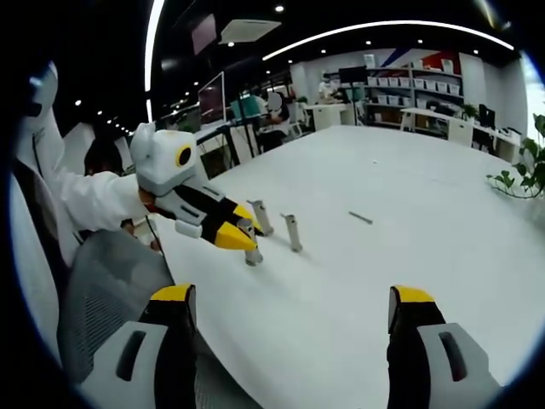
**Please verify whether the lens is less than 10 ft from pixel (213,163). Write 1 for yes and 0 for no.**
1

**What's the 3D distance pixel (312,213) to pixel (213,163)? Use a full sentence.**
The straight-line distance between pixel (312,213) and pixel (213,163) is 6.7 ft.

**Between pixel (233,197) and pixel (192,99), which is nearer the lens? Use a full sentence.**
For pixel (192,99) versus pixel (233,197), closer to the camera is pixel (233,197).

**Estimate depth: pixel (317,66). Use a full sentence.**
Pixel (317,66) has a depth from the camera of 15.1 ft.

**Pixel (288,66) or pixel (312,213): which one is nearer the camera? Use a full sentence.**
Checking pixel (288,66) against pixel (312,213), the one with less depth is pixel (312,213).

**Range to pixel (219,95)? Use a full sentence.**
The depth at pixel (219,95) is 2.1 ft.

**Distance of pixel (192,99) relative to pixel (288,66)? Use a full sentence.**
In the real scene, pixel (288,66) and pixel (192,99) are separated by 11.0 ft, point to point.

